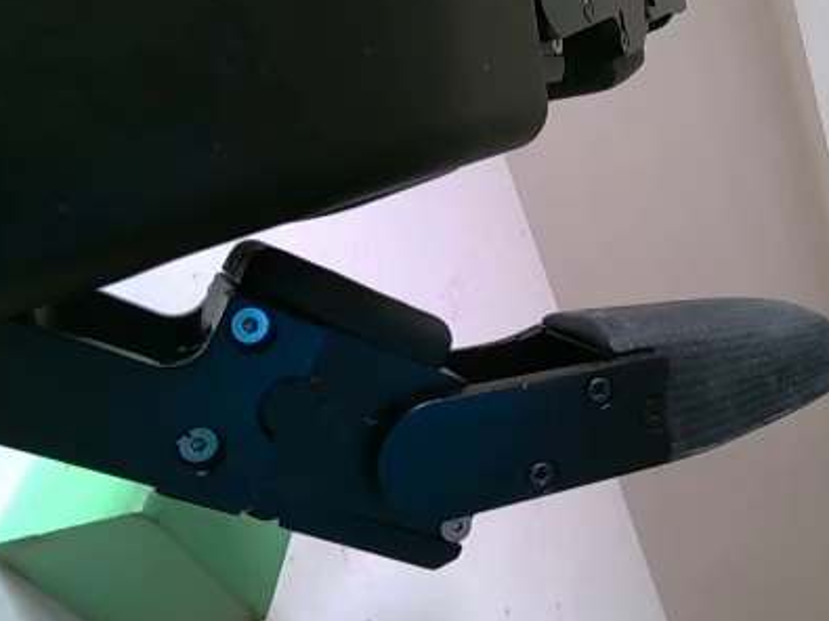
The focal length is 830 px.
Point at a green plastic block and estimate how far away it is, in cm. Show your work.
Position in the image: (145, 565)
Endpoints: (1, 524), (269, 604)
Apparent size = sqrt((269 - 1)^2 + (604 - 524)^2) = 280 px
Actual size: about 5.9 cm
Depth = focal length * actual size / apparent size = 830 * 5.9 / 280 = 17.5 cm
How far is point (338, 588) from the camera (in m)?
0.287
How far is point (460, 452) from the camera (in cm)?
9.0
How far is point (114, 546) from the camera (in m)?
0.165
